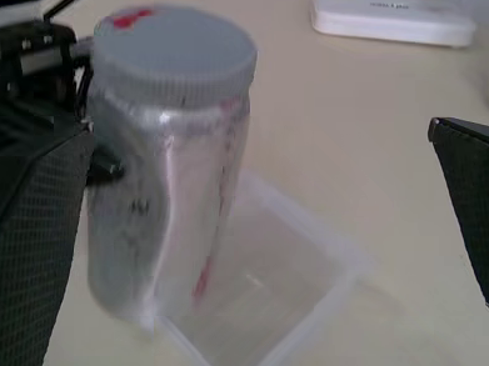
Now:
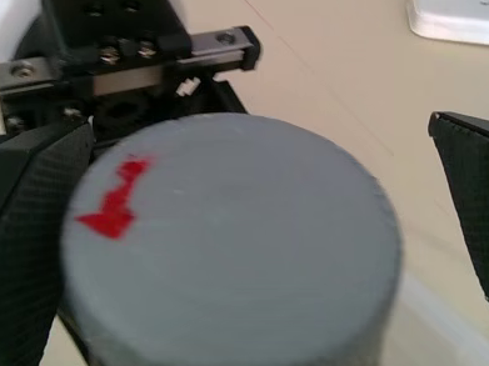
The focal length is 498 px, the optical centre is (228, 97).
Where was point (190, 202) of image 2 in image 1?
moved
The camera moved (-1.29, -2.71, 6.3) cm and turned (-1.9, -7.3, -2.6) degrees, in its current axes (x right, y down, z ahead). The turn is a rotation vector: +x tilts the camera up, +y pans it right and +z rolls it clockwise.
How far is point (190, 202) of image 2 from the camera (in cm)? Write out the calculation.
In image 1: it moved, so can't triangulate
Depth by eye ≈ 7.3 cm
